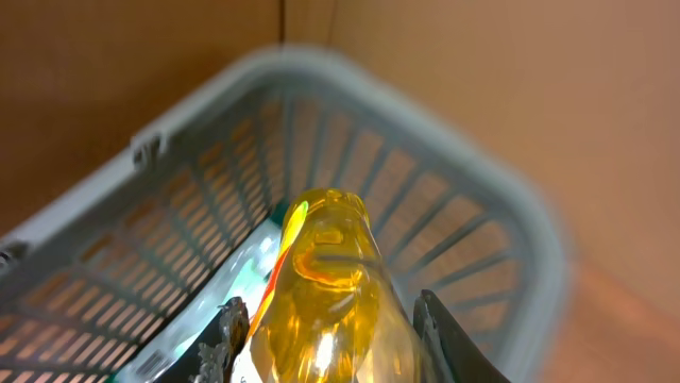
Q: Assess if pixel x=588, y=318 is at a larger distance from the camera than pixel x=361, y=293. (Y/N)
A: Y
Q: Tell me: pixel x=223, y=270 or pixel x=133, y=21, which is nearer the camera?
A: pixel x=133, y=21
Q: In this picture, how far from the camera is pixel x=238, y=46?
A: 414mm from the camera.
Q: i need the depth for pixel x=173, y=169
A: It's roughly 258mm from the lens.
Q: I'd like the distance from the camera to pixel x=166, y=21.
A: Approximately 319mm.
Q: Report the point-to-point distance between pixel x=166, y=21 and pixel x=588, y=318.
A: About 691mm apart.
